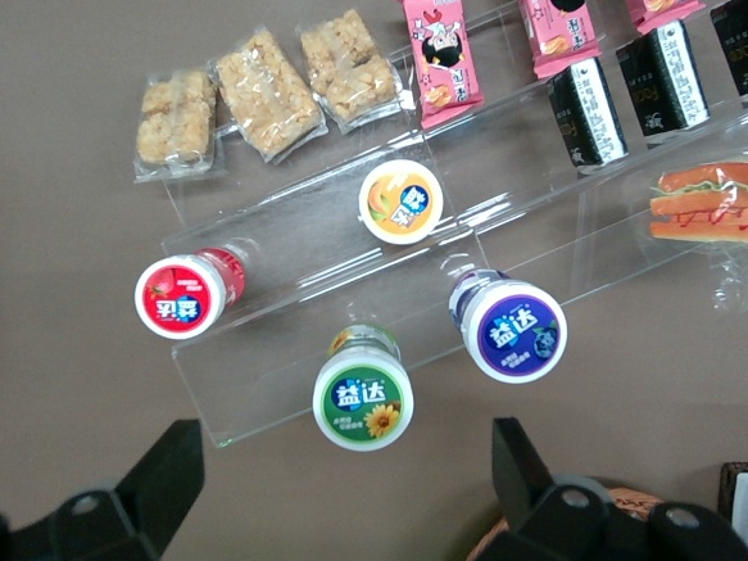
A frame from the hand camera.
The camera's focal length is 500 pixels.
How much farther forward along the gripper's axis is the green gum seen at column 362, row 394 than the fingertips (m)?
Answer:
I'd say 0.108 m.
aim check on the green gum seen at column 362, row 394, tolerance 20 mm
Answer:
nope
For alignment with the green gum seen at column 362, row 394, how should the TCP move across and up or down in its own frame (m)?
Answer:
Shift 0.002 m to the left and 0.037 m down.
